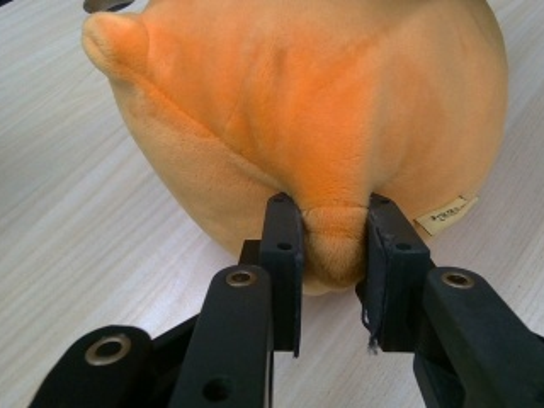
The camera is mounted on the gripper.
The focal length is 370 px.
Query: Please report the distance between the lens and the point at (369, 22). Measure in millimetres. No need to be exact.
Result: 97mm
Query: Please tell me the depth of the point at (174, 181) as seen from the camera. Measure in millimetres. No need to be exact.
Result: 106mm
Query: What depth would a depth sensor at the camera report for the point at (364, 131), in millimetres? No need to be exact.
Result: 80mm
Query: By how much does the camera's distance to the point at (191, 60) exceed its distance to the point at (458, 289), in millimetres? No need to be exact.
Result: 24mm
